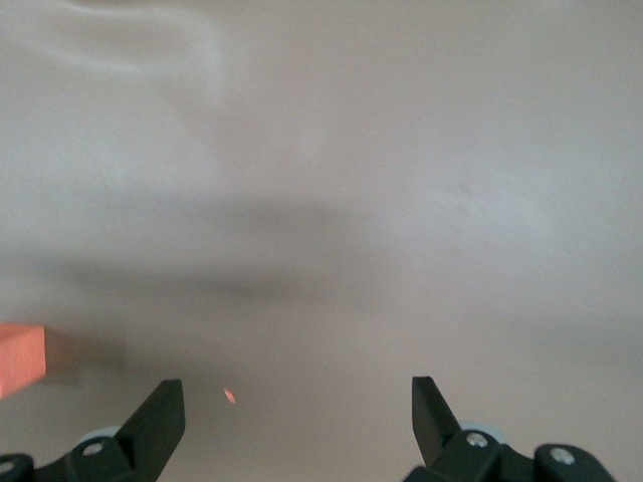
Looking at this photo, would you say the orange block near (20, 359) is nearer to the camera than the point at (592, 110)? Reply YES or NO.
NO.
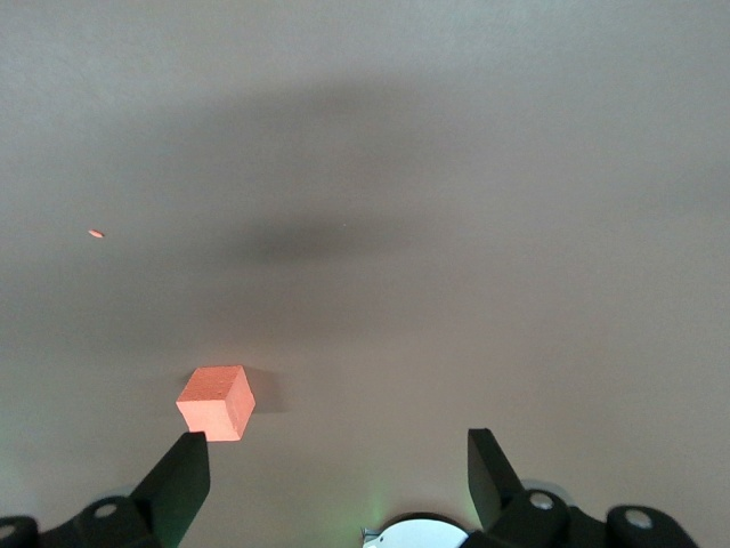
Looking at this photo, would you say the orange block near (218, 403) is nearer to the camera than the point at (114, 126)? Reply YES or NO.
NO.
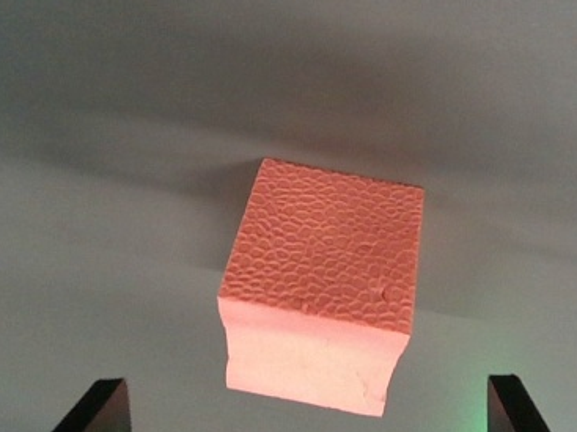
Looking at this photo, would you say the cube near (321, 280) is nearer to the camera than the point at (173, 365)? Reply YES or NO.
YES.
